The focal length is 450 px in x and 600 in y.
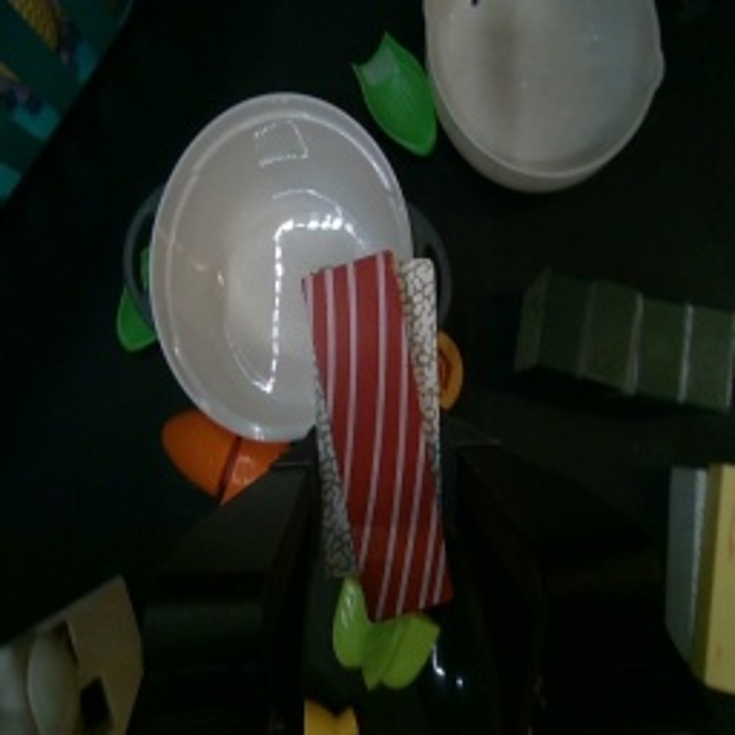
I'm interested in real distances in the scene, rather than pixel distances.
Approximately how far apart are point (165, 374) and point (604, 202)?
0.239 m

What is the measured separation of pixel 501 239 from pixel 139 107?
203 millimetres

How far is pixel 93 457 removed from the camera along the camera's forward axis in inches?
9.27

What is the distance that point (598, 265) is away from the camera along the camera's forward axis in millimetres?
230

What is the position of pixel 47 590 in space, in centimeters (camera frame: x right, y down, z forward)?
(-16.8, 8.6, 23.3)

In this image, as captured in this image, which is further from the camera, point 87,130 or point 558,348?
point 87,130

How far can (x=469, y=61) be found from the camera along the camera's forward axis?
0.774 ft

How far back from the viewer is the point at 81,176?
0.800 ft

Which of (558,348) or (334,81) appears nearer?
(558,348)

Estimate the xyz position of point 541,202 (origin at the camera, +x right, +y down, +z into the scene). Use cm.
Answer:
(8.9, -6.6, 23.3)

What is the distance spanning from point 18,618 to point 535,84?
0.342 m

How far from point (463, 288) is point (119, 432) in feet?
0.620

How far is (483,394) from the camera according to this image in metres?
0.229

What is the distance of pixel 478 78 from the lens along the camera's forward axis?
0.235m

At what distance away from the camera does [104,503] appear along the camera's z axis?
0.768ft

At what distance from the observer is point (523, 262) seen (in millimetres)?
232

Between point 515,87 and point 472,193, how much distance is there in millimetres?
48

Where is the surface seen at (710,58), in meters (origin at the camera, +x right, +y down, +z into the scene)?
(0.179, -0.123, 0.234)

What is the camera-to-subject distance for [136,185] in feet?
0.795

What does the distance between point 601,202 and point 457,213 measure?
75mm
